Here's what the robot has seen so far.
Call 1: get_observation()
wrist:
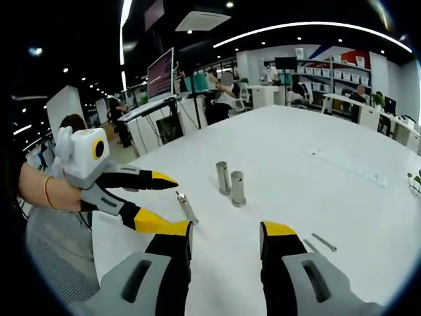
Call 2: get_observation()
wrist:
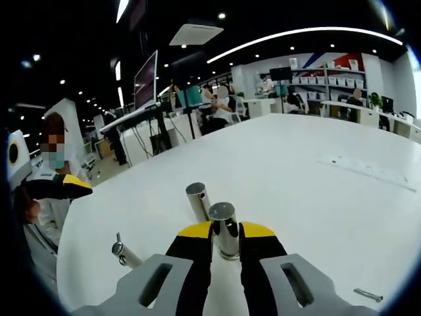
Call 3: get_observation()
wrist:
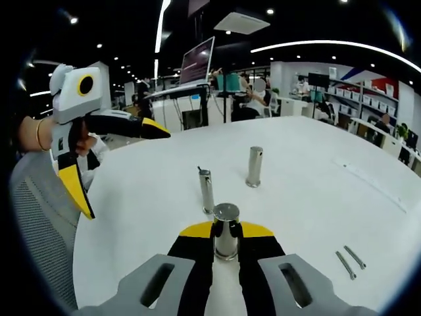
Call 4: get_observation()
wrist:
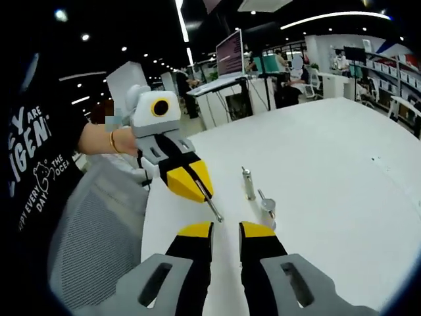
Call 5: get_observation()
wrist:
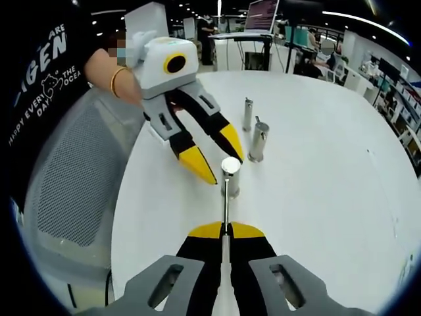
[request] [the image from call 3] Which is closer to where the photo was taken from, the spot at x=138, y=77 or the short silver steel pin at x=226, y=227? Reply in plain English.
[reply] Of the spot at x=138, y=77 and the short silver steel pin at x=226, y=227, the one in front from the camera's view is the short silver steel pin at x=226, y=227.
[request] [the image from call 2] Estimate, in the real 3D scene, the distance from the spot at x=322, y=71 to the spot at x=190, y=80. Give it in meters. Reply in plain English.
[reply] The segment joining the spot at x=322, y=71 and the spot at x=190, y=80 has a length of 4.673 m.
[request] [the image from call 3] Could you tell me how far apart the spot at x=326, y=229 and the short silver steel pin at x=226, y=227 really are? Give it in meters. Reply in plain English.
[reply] A string stretched from the spot at x=326, y=229 to the short silver steel pin at x=226, y=227 would measure 0.148 m.
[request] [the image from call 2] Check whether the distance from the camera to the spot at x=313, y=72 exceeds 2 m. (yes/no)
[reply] yes
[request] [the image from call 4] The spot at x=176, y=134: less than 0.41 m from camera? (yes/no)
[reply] yes
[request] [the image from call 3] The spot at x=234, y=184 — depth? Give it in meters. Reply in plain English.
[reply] The scene depth at the spot at x=234, y=184 is 0.229 m.
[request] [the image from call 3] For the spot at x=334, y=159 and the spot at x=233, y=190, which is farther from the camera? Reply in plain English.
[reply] Of the two, the spot at x=334, y=159 and the spot at x=233, y=190, the farther is the spot at x=334, y=159.
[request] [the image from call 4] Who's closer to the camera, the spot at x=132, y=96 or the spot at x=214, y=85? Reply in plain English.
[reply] Comparing how far the spot at x=132, y=96 and the spot at x=214, y=85 are from the camera, the nearer is the spot at x=132, y=96.
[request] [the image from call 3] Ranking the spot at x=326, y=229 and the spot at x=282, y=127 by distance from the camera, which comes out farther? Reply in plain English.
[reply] Ranking the spot at x=326, y=229 and the spot at x=282, y=127 by depth, the farther comes out as the spot at x=282, y=127.
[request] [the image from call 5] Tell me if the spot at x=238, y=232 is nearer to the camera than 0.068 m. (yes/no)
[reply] no
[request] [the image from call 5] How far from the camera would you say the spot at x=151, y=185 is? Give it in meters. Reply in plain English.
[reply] The estimated depth of the spot at x=151, y=185 from the camera is 0.201 m.
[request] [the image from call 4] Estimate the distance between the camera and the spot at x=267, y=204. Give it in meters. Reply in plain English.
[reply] The distance from the camera to the spot at x=267, y=204 is 0.160 m.
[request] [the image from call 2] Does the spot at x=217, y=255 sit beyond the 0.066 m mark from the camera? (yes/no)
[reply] yes
